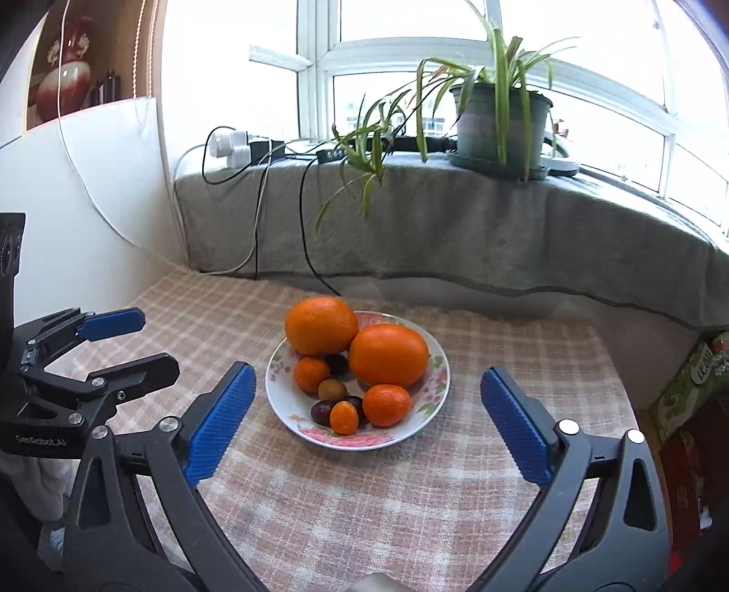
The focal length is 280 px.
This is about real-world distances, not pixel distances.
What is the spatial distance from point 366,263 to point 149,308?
16.09 inches

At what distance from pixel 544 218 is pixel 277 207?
0.384 m

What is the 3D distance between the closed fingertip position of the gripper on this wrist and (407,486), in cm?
14.0

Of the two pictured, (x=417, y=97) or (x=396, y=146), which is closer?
(x=417, y=97)

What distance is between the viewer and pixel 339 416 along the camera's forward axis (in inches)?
8.34

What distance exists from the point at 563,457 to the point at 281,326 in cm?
36.5

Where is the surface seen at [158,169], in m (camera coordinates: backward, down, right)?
(-0.426, -0.246, -0.432)

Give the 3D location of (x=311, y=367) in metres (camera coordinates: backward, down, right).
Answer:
(-0.258, 0.077, -0.052)

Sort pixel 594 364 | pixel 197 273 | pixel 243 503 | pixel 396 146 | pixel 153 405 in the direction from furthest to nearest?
pixel 197 273 > pixel 396 146 > pixel 594 364 > pixel 153 405 > pixel 243 503

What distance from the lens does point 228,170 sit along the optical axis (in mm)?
409

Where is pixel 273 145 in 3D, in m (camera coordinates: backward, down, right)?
(-0.429, -0.249, -0.164)

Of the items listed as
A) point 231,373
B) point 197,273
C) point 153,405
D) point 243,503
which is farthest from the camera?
point 197,273

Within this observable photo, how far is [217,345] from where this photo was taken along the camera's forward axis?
0.335m

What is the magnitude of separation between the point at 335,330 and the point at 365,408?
0.076 metres

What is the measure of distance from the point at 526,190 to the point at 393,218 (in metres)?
0.180

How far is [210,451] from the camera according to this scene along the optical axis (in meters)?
0.066

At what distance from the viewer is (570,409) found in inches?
8.82

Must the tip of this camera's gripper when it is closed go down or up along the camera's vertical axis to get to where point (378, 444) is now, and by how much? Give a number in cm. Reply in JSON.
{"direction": "down", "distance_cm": 8.5}

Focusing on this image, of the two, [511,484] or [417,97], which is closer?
[511,484]

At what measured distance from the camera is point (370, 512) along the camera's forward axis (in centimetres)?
16.5

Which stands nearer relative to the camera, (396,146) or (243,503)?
(243,503)

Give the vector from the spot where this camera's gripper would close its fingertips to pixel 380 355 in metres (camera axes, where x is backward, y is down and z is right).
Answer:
(-0.113, 0.024, 0.011)

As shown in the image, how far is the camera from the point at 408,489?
18.1 cm

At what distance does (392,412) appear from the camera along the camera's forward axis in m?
0.210

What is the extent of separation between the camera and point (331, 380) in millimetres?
251

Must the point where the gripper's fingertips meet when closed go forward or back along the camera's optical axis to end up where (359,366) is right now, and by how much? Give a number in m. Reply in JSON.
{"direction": "forward", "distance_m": 0.122}

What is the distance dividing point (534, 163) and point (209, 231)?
1.844 feet
